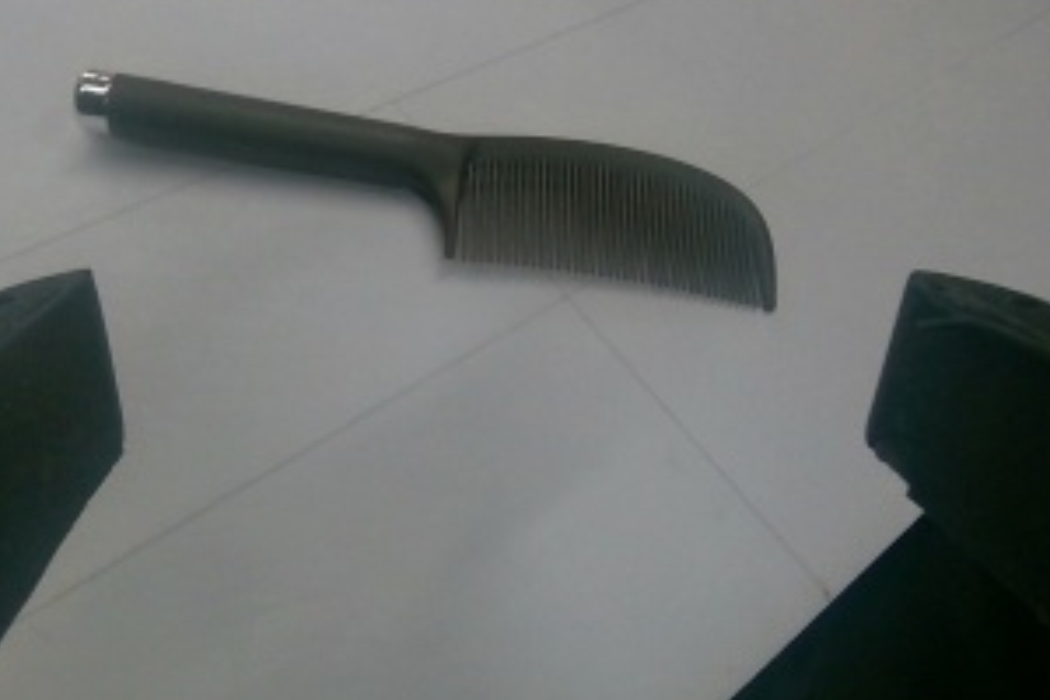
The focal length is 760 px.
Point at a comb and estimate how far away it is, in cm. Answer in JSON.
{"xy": [561, 204], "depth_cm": 23.6}
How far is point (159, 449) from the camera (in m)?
0.187
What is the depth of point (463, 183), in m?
0.232
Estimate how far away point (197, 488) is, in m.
0.184
